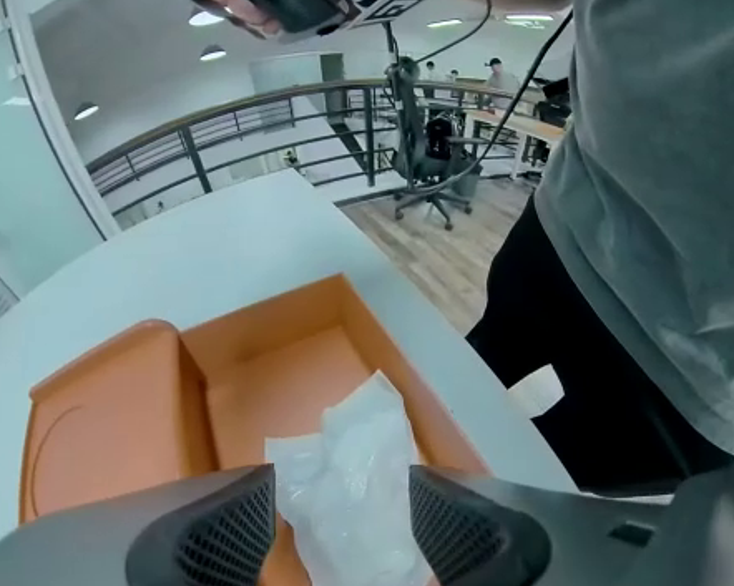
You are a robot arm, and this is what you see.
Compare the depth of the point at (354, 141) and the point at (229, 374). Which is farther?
point at (354, 141)
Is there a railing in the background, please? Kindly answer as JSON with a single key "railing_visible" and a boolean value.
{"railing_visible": true}
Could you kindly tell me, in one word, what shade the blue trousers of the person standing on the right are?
Black
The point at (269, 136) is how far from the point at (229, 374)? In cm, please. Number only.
254.0
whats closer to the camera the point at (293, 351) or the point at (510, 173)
point at (293, 351)
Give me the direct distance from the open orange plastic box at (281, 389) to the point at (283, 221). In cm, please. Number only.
28.7
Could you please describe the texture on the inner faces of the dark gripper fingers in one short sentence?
The inner faces of the gripper fingers have a fine, grid-like ridged texture.
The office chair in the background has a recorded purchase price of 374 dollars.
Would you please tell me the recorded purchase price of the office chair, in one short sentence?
The recorded purchase price of the office chair is 374 dollars.
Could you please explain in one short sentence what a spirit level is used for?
A spirit level is used to check whether a surface is perfectly horizontal or vertical.
